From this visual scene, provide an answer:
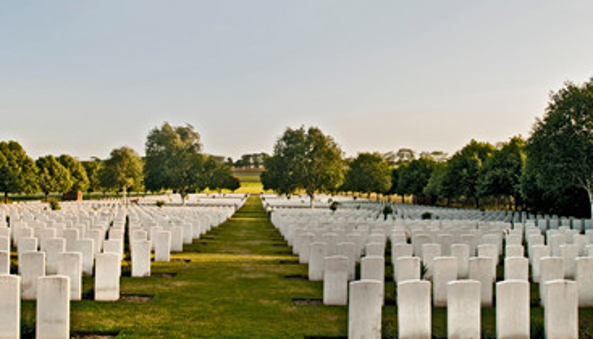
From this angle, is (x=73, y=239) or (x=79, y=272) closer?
(x=79, y=272)

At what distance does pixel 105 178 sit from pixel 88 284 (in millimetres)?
56290

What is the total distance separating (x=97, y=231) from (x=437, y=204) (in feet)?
196

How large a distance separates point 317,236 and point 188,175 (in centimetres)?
5234

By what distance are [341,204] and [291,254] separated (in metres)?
45.1

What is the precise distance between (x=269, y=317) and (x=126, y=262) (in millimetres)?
8213

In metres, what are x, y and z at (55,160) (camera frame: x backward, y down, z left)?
(-76.00, -1.07, 30.62)

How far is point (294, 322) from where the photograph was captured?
980cm

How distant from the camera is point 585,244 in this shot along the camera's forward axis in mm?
15140

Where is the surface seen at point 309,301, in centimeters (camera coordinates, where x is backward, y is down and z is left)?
(-1175, 248, -21)

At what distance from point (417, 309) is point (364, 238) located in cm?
932

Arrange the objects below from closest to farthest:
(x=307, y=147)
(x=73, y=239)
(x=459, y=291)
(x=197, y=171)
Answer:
1. (x=459, y=291)
2. (x=73, y=239)
3. (x=307, y=147)
4. (x=197, y=171)

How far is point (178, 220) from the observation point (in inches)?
922

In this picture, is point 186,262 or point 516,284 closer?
point 516,284

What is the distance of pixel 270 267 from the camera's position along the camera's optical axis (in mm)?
16608

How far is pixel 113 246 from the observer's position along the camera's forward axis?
13623 millimetres

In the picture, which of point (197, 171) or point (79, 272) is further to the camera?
point (197, 171)

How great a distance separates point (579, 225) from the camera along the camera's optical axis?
25.9m

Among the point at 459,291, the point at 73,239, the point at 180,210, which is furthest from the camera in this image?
the point at 180,210

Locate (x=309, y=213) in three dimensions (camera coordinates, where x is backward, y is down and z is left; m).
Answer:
(-30.56, 2.19, -0.56)

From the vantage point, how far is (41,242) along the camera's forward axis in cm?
1712

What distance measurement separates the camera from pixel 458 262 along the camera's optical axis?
11.8 metres

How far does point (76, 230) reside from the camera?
54.2 ft
